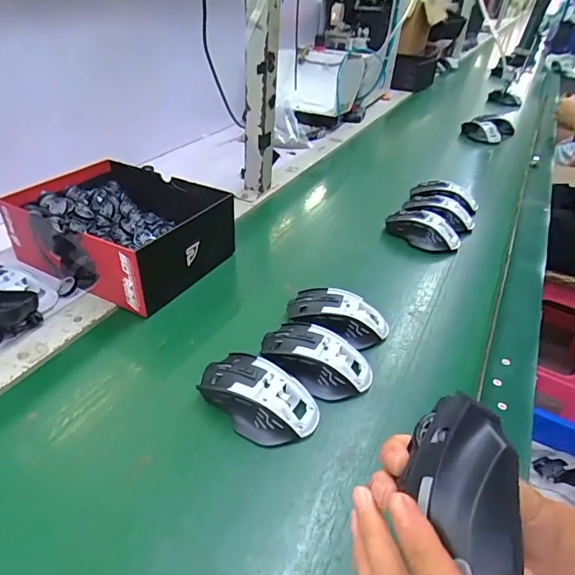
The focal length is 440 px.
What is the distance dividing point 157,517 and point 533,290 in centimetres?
54.4

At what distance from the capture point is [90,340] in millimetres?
474

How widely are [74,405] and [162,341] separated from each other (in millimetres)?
110

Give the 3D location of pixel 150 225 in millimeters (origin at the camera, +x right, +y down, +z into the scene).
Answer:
(-203, -92, 650)

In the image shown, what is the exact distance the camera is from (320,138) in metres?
1.07

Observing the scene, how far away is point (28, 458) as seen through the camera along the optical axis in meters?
0.36

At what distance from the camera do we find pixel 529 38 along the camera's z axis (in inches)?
52.07

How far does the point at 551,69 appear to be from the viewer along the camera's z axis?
218.8 cm

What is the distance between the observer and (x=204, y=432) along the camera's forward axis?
1.313 ft

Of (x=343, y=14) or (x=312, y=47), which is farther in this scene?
(x=343, y=14)

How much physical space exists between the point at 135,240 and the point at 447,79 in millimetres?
1886

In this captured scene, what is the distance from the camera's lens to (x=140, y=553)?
0.31 meters

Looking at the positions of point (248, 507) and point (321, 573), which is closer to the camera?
point (321, 573)

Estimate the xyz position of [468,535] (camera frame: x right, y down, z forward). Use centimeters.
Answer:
(7.7, 10.6, 18.8)

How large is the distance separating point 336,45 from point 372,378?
3.613 feet

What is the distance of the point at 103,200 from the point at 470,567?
637 millimetres

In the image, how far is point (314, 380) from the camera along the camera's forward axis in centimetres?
42.8

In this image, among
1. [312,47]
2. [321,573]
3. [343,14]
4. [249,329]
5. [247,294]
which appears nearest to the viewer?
[321,573]

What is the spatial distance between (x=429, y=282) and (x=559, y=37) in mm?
2396

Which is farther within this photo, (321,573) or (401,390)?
(401,390)

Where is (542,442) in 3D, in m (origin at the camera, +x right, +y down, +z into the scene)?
(0.587, 0.360, 1.032)

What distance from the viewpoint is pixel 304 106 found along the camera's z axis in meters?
1.24

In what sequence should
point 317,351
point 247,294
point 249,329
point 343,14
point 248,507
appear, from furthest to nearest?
point 343,14
point 247,294
point 249,329
point 317,351
point 248,507
